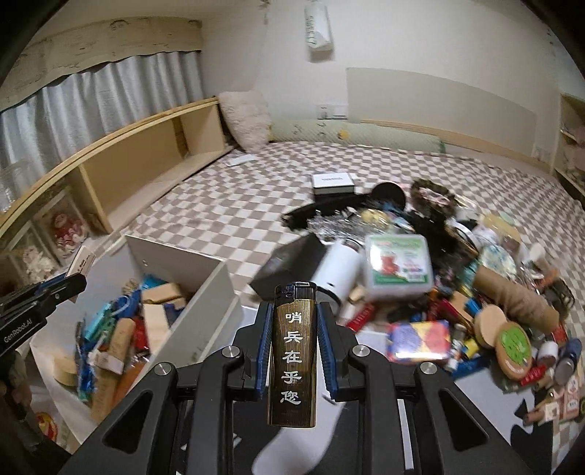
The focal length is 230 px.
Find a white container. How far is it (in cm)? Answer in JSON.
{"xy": [397, 271], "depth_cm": 28.7}
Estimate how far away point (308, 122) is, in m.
1.030
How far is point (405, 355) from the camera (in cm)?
24.2
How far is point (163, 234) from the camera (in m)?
0.544
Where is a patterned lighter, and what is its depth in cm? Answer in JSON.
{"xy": [293, 357], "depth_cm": 9.8}
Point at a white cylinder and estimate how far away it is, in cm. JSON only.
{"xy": [336, 274], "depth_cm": 32.8}
